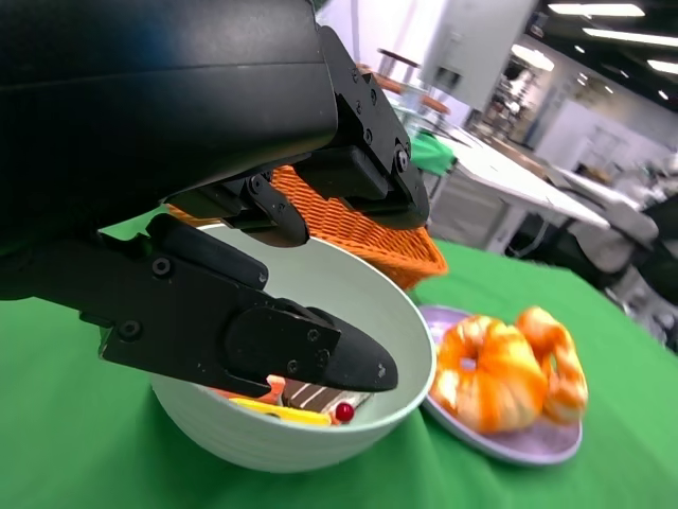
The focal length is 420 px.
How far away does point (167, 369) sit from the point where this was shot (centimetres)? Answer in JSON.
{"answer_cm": 10.3}

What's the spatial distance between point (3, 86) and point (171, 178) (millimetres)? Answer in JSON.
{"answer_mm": 27}

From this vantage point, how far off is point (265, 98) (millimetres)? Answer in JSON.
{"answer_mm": 87}

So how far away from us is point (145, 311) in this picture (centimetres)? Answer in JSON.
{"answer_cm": 9.8}

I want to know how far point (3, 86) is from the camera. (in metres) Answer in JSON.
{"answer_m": 0.060}

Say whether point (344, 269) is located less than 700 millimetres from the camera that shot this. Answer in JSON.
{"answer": true}

